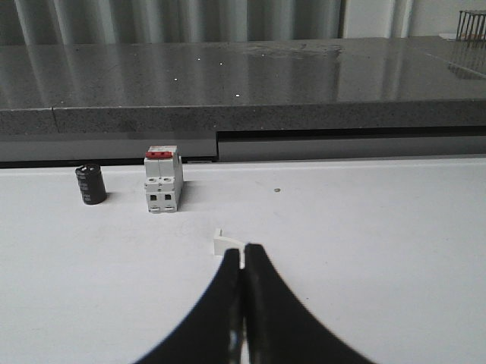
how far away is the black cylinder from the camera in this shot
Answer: The black cylinder sits about 0.475 meters away.
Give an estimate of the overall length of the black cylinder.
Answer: around 0.054 meters
